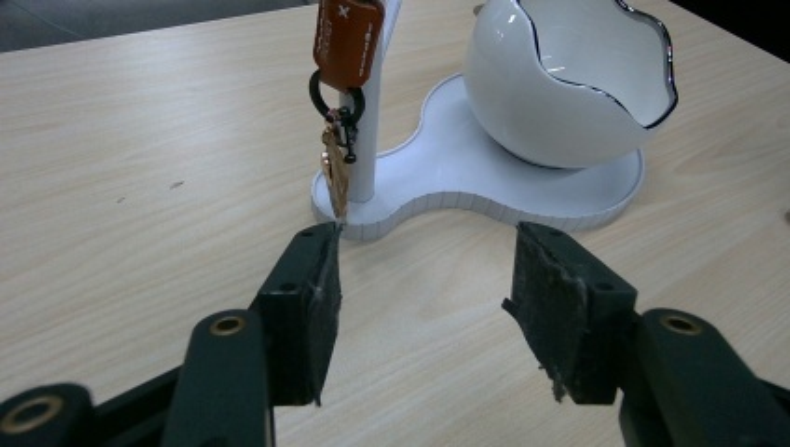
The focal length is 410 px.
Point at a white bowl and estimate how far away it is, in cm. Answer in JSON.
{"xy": [591, 60], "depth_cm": 29.6}
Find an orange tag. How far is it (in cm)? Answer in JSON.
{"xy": [332, 56], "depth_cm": 15.3}
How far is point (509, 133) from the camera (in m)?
0.25
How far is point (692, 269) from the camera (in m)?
0.26
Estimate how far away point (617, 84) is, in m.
0.29
